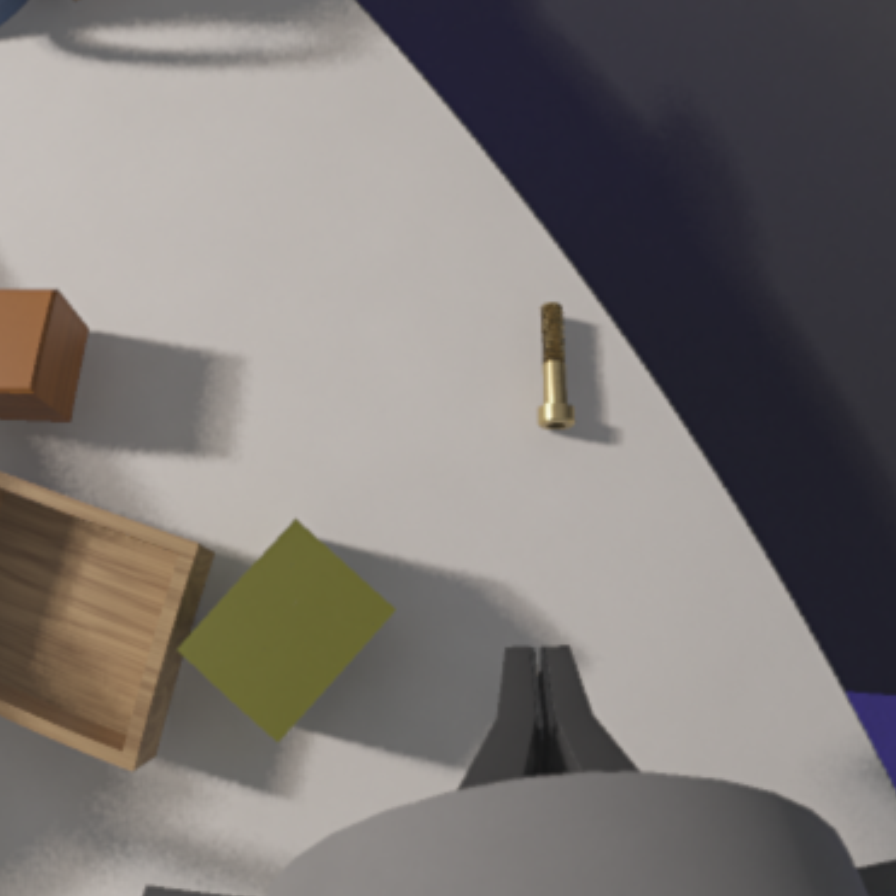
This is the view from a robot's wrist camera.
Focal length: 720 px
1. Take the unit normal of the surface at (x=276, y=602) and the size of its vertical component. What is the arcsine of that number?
90°
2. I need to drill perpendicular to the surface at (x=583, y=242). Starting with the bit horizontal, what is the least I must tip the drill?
0°
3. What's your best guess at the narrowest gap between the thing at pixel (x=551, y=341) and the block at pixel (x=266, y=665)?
76 mm
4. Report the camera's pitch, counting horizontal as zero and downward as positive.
74°
